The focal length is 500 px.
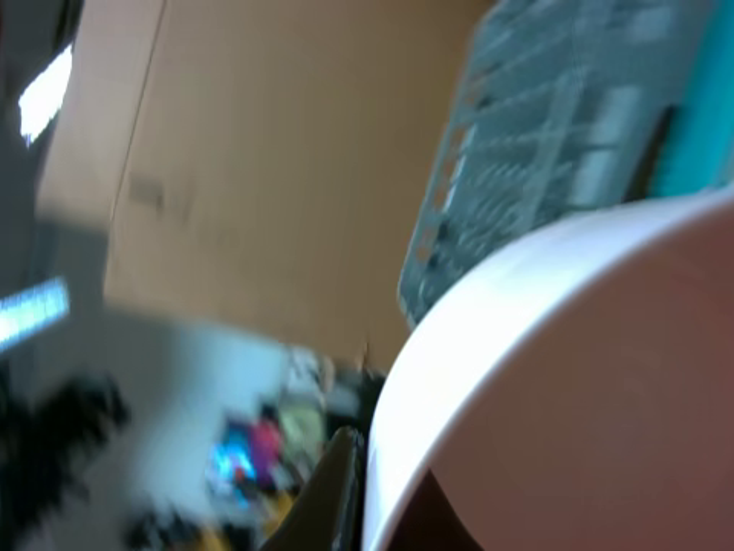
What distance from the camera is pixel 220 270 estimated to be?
1013 millimetres

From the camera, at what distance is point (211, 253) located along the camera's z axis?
1.01 metres

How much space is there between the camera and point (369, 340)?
1.07 metres

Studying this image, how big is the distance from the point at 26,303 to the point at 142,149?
2729 mm

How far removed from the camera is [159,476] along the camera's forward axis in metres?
3.23

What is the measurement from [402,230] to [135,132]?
562 mm

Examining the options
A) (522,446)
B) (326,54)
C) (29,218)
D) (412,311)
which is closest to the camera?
(522,446)

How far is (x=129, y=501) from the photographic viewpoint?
10.550 feet

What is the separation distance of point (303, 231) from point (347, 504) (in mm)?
972

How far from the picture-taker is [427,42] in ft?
3.29

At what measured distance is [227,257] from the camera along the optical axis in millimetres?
1011

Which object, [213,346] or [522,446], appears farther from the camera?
[213,346]

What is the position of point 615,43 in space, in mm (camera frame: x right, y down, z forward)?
(207, -193, 406)

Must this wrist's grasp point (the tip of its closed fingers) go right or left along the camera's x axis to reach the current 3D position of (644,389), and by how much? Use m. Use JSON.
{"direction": "right", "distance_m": 0.066}

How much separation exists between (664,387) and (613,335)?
0.76 inches

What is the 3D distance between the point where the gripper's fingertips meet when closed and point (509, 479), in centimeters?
4.1

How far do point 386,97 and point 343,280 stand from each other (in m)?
0.39

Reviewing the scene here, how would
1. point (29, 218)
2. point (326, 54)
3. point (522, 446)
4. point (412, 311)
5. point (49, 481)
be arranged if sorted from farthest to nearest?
point (29, 218) > point (326, 54) > point (412, 311) > point (49, 481) > point (522, 446)

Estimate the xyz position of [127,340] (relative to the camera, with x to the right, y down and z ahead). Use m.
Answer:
(-1.516, 0.412, 3.146)

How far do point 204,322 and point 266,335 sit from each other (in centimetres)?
13.0

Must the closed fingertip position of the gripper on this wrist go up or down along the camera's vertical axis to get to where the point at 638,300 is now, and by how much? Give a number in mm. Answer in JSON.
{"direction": "up", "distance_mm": 29}

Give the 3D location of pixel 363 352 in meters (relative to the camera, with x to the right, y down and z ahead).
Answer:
(-0.008, 0.166, 1.068)

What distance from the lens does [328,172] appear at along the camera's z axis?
101.2cm

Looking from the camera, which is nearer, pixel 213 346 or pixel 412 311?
pixel 412 311

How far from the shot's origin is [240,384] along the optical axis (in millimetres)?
3250

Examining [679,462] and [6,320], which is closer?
[679,462]

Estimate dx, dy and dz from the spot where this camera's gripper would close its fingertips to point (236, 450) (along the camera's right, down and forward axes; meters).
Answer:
(-0.820, 1.064, 3.019)
